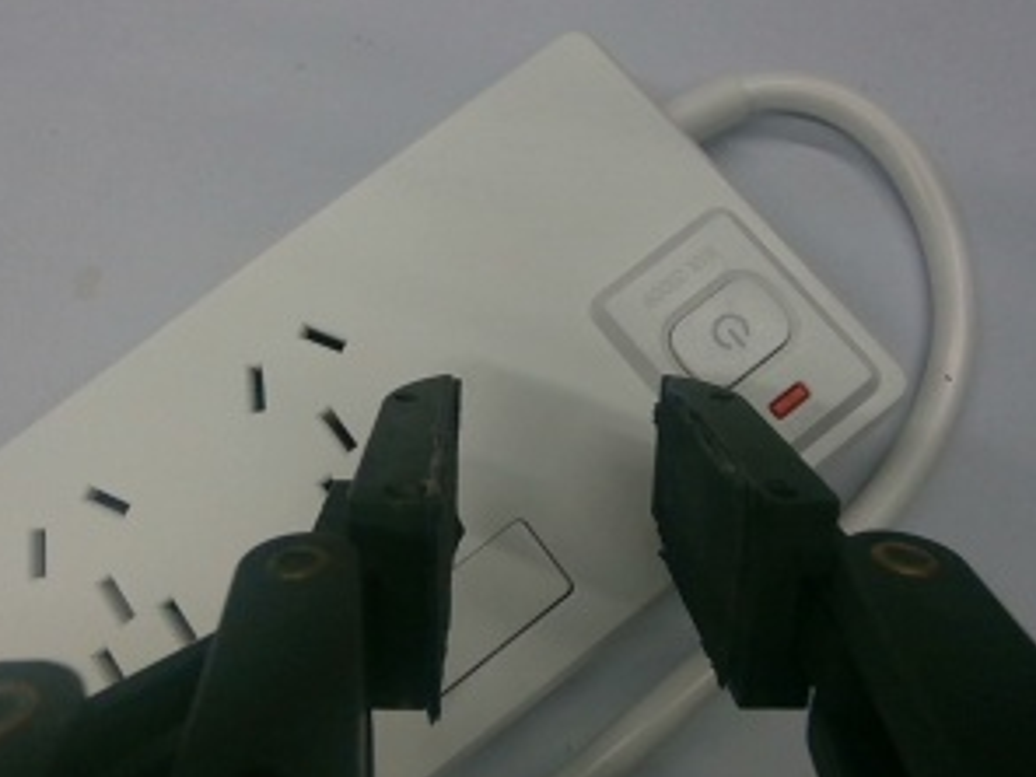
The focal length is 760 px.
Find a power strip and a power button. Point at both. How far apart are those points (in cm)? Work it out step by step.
Power strip: pixel (547, 264), depth ≈ 12.6 cm
Power button: pixel (733, 330), depth ≈ 11.9 cm
Difference in the image plane ≈ 3.1 cm
Depth difference = 12.6 - 11.9 = 0.7 cm
Distance = √(difference in the image plane² + depth difference²) = √(3.1² + 0.7²) = 3.2 cm
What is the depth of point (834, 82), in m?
0.146
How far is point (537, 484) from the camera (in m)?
0.119
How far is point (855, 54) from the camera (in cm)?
15.6
